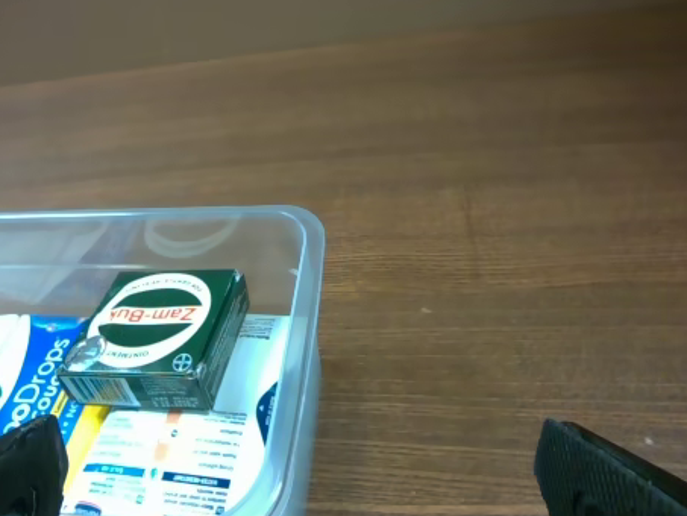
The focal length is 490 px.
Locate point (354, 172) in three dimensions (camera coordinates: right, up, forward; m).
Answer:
(0.008, 0.068, 0.395)

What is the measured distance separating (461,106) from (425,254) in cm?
19.2

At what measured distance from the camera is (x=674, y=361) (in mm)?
254

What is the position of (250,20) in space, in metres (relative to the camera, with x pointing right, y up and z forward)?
(-0.106, 0.270, 0.554)

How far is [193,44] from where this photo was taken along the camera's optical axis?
1.870ft

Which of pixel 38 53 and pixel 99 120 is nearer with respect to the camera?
pixel 99 120

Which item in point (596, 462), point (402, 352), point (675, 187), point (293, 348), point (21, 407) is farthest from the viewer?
point (675, 187)

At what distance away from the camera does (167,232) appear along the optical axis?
0.728 ft

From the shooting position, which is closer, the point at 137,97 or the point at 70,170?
the point at 70,170

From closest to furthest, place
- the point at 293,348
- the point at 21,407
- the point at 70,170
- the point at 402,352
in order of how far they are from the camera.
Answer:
the point at 293,348 → the point at 21,407 → the point at 402,352 → the point at 70,170

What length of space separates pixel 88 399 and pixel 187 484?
60 mm

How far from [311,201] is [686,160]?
0.27 m

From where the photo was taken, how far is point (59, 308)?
0.863 ft

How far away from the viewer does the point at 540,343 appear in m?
0.27

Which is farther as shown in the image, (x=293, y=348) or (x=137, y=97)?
(x=137, y=97)

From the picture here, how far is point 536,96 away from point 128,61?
463mm

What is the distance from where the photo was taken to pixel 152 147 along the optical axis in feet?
1.48

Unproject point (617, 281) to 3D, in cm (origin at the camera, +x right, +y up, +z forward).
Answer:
(15.9, -1.4, 29.4)

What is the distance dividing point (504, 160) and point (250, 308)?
24.4 cm

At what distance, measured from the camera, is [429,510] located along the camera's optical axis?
213 millimetres

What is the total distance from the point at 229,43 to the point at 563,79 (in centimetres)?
36.4

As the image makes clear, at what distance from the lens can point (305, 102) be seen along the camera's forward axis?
0.48 meters

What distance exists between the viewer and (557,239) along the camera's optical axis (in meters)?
0.32
